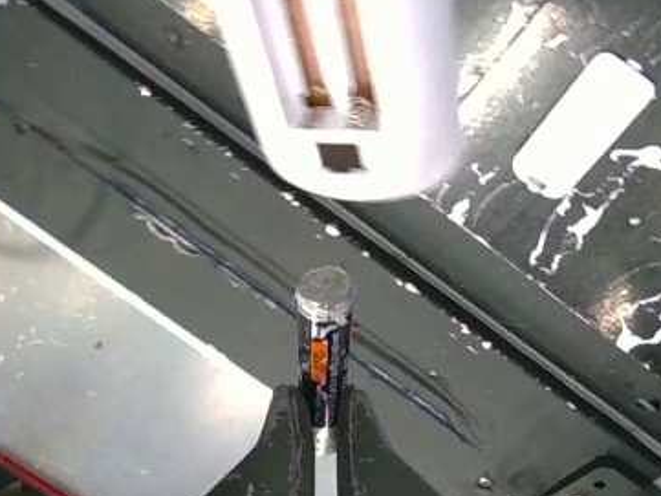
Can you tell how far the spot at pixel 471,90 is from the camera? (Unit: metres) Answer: 0.309 m.
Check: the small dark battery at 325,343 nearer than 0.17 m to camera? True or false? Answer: True.
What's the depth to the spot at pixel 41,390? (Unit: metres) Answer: 0.507 m.
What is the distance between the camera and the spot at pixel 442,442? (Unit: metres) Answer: 0.411 m.
